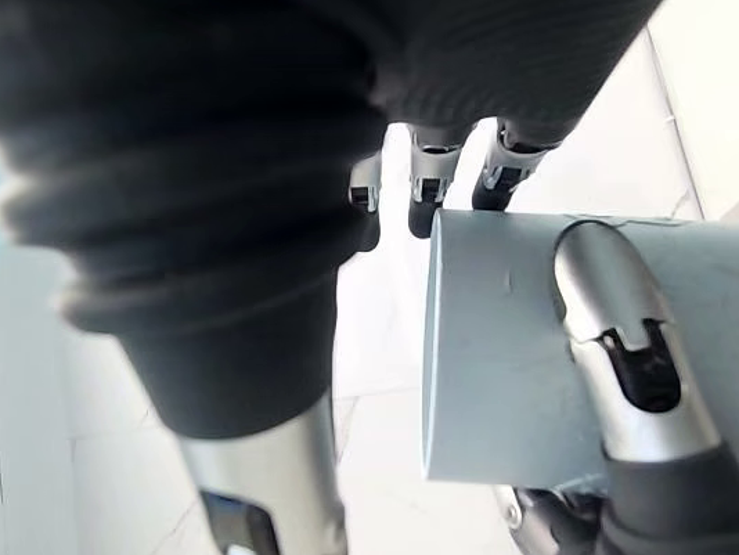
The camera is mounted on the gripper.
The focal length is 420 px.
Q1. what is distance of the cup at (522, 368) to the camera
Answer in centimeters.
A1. 10.8

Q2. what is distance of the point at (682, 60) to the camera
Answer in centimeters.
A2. 51.9

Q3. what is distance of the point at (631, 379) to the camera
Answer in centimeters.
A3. 8.8

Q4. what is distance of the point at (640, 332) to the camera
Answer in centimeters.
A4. 9.1

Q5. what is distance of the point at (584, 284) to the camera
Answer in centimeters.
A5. 9.9

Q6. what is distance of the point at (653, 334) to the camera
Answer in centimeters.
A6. 9.0

